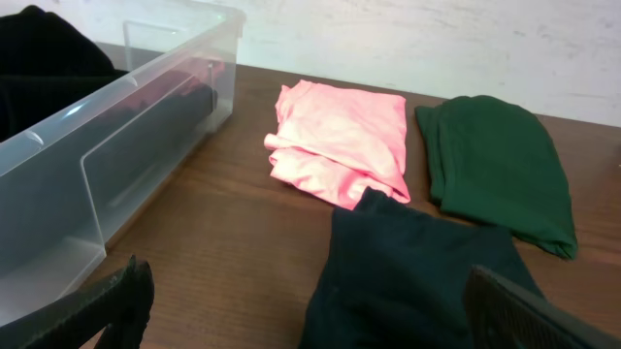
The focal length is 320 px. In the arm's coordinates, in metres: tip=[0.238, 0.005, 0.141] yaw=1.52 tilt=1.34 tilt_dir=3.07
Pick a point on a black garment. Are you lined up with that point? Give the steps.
Black garment: pixel (384, 304)
Going straight down, the gripper lands: below the image
Gap right in the image ≈ 0.063 m
Gap up in the image ≈ 0.065 m
Image right, in the arm's axes = (cos(yaw), sin(yaw)) = (cos(1.52), sin(1.52)) = (0.051, 0.999)
Image up, in the arm's axes = (-sin(yaw), cos(yaw)) = (-0.999, 0.051)
Move = gap right · image right + gap up · image up = 0.063 · (0.051, 0.999) + 0.065 · (-0.999, 0.051) = (-0.062, 0.066) m
Target = tip + move = (0.238, 0.005) + (-0.062, 0.066) = (0.176, 0.071) m
Length of the move = √((-0.062)² + 0.066²) = 0.091 m
Lined up (within 0.02 m)? 0.091 ≥ 0.02, so no
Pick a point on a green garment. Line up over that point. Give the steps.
Green garment: pixel (499, 179)
Going straight down, the gripper lands: below the image
Gap right in the image ≈ 0.216 m
Gap up in the image ≈ 0.211 m
Image right, in the arm's axes = (cos(yaw), sin(yaw)) = (cos(1.52), sin(1.52)) = (0.051, 0.999)
Image up, in the arm's axes = (-sin(yaw), cos(yaw)) = (-0.999, 0.051)
Move = gap right · image right + gap up · image up = 0.216 · (0.051, 0.999) + 0.211 · (-0.999, 0.051) = (-0.200, 0.227) m
Target = tip + move = (0.238, 0.005) + (-0.200, 0.227) = (0.038, 0.232) m
Length of the move = √((-0.200)² + 0.227²) = 0.303 m
Already lined up (within 0.02 m)? 0.303 ≥ 0.02, so no
